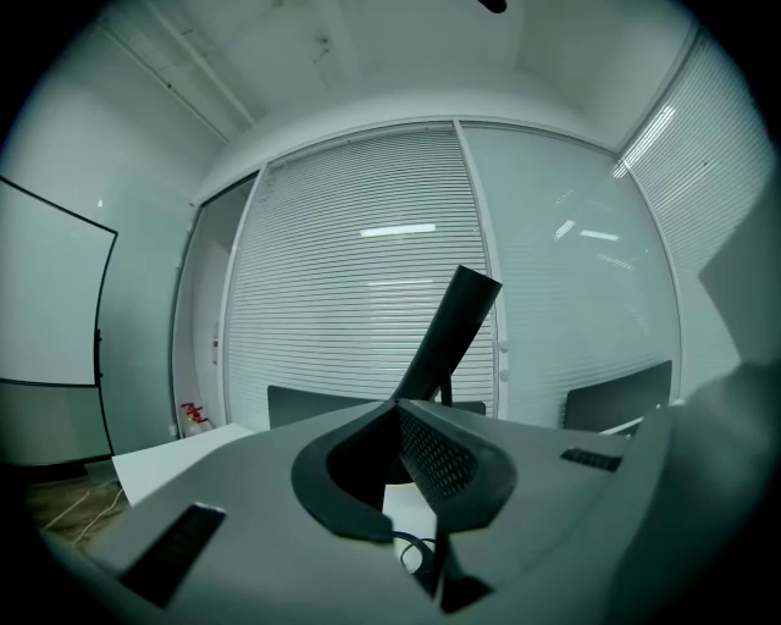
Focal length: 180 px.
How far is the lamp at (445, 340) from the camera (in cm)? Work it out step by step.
Physical span ≈ 4.2 cm
Endpoints: (427, 331), (466, 351)
Span in the image = √((466 - 427)² + (351 - 331)²) = 44 px
Depth = focal length · physical span / span in the image = 180 · 4.2 / 44 = 17.2 cm
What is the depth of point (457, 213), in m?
0.658
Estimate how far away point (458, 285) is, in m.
0.155
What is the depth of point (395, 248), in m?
0.671
